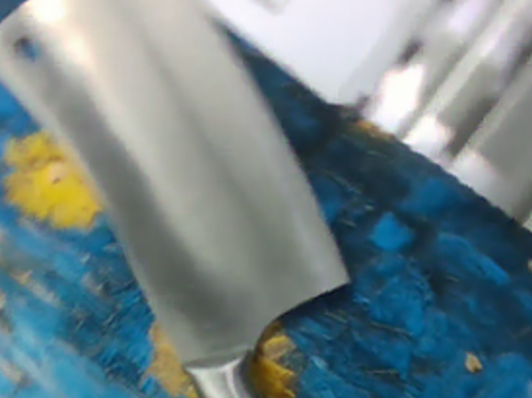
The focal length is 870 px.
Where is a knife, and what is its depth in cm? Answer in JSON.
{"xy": [109, 55], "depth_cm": 36.3}
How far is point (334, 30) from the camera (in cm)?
36.8
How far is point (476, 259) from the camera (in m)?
0.371
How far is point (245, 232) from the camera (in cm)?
36.4
